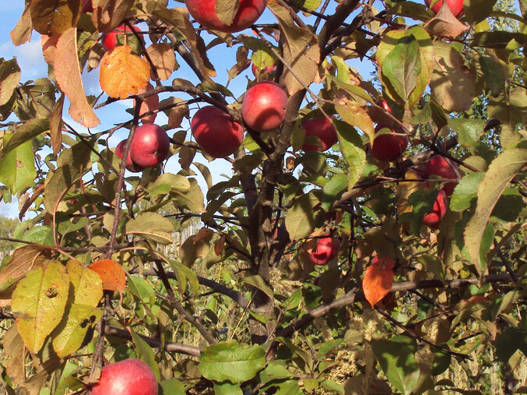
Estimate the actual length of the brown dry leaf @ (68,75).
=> Estimated 3.0 inches.
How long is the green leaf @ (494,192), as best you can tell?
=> I'd say 3.9 inches.
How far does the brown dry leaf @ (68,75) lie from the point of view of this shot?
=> Approximately 21.5 inches.
